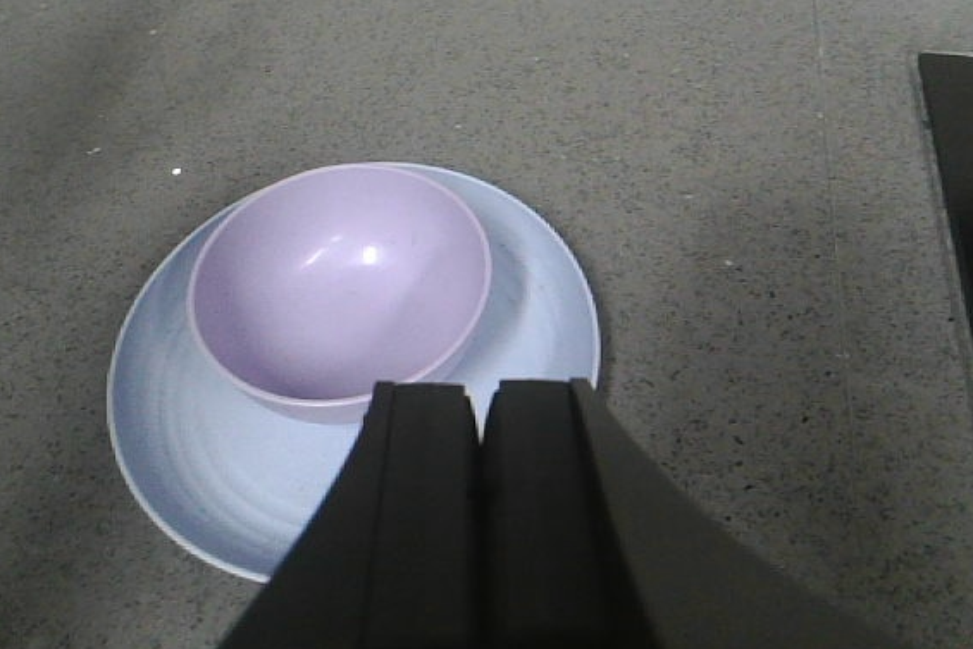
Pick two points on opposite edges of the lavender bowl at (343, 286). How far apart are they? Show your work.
Actual size ≈ 13.2 cm
Edge pixels: (207, 354), (475, 221)
Size in pixels = √((475 - 207)² + (354 - 221)²) = 299 px
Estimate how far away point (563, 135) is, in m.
0.520
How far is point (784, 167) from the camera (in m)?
0.494
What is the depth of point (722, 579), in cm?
7.3
